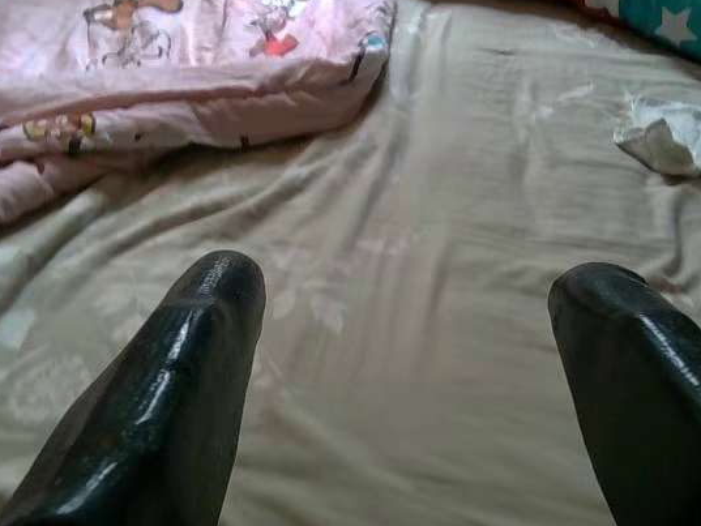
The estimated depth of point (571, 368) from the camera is 9.6 centimeters.
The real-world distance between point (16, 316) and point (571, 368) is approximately 48.4 centimeters.
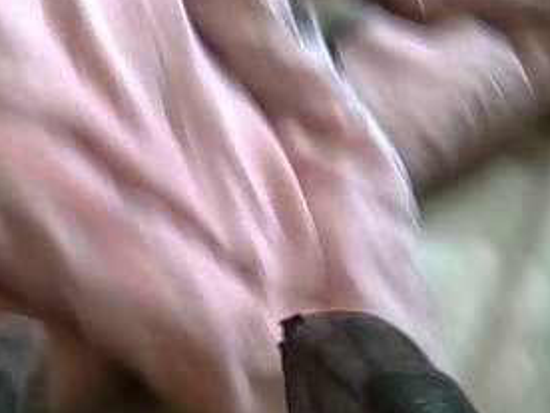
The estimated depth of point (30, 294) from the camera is 19.6 centimeters.
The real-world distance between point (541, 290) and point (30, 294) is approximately 18.2 centimeters.
